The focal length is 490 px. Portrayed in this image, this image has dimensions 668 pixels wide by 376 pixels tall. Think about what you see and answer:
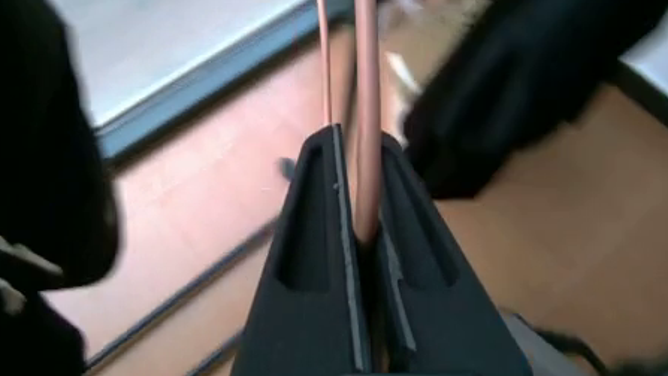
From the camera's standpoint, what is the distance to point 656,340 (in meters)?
1.209

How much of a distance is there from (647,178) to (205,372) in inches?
50.32

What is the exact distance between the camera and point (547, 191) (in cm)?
136.1

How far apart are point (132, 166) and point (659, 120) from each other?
5.014 feet

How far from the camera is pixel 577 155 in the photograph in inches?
55.61

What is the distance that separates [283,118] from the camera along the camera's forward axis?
1359mm

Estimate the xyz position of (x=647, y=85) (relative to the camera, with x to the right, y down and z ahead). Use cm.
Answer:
(92.4, -30.3, 145.4)

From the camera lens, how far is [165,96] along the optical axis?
1.328 meters

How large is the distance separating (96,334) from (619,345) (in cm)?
121.8

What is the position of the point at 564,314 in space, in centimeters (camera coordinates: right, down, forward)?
(55.9, 30.7, 122.3)

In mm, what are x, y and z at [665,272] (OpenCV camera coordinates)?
(846, 215, 1283)

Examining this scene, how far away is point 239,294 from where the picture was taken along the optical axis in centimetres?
115.1

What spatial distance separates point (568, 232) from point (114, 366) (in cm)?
116.3

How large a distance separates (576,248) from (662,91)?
564 millimetres

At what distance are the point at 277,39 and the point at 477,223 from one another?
778mm

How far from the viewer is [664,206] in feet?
4.459

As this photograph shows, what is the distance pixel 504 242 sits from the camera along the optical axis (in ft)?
4.248

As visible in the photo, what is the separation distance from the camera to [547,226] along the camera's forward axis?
1319 millimetres
